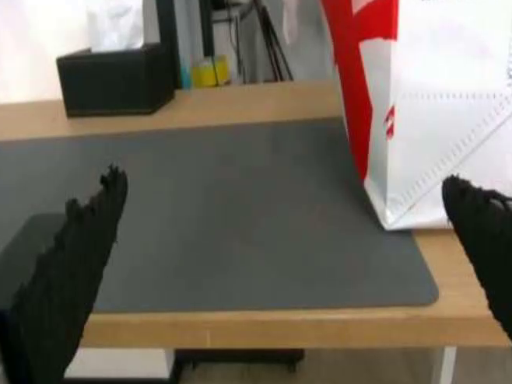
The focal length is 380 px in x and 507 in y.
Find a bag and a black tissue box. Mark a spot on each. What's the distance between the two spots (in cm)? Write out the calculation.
Bag: at (476, 16), depth ~ 30.3 cm
Black tissue box: at (116, 82), depth ~ 76.0 cm
Difference across the image ~ 45.4 cm
Depth difference = 76.0 - 30.3 = 45.7 cm
Straight-line distance = sqrt(difference across the image**2 + depth difference**2) = sqrt(45.4**2 + 45.7**2) = 64.4 cm
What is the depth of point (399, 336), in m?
0.297
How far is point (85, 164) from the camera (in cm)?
57.8
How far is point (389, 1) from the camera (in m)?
0.320
